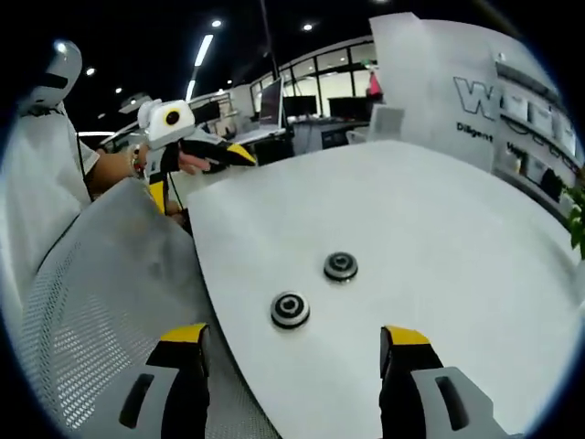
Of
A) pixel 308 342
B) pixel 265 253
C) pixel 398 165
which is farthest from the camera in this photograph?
pixel 398 165

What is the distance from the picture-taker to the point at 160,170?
19.8cm

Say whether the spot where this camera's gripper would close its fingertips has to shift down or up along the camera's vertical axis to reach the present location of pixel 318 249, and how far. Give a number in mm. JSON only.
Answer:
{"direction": "up", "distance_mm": 36}

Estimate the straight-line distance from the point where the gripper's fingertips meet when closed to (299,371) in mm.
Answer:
76

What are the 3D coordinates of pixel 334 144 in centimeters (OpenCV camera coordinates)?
(46.1, -104.4, 208.2)

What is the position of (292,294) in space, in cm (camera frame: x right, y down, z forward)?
(-0.3, 6.9, 20.7)

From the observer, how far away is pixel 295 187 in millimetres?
491

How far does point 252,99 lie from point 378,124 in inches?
173.32

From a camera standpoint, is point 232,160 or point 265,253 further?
point 265,253

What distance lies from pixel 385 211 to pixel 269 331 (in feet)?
0.994

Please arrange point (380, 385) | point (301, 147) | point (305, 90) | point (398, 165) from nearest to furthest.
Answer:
1. point (380, 385)
2. point (398, 165)
3. point (301, 147)
4. point (305, 90)

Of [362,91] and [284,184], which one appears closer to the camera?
[284,184]

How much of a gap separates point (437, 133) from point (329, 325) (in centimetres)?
222.4

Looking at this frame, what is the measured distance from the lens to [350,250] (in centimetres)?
27.9

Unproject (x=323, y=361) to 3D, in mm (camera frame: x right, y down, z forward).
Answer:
(27, 126, 156)

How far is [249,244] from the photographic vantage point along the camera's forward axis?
0.317 metres

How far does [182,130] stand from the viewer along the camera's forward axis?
221 mm

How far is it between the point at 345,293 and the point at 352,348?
0.237 ft

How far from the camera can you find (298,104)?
232.5 cm

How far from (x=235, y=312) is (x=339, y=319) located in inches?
4.85

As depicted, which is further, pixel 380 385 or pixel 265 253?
pixel 265 253

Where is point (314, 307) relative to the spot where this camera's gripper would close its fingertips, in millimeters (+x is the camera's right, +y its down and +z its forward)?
(19, 25, 84)

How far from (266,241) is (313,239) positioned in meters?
0.077

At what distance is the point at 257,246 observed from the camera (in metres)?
0.311

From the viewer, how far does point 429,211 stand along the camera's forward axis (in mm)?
337

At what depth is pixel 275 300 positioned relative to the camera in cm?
20.3

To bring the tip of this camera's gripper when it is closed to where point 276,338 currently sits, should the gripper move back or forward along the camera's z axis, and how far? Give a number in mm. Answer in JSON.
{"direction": "forward", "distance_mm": 57}
